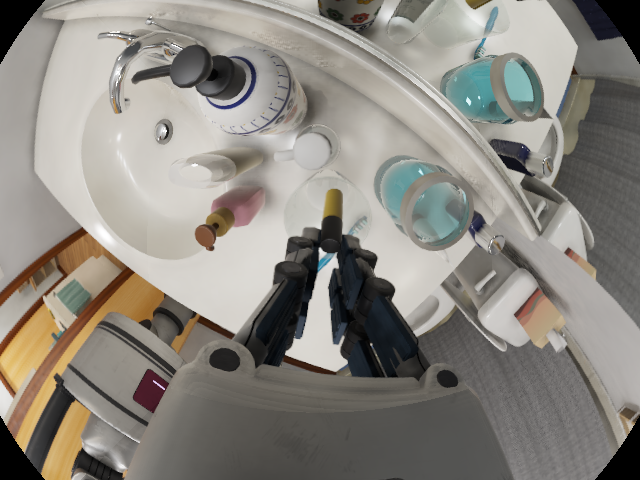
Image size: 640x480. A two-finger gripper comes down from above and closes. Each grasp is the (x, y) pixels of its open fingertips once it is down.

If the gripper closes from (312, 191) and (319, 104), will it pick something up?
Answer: Yes

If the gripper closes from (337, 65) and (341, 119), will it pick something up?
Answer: No

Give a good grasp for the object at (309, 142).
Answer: [[304, 177], [308, 118]]

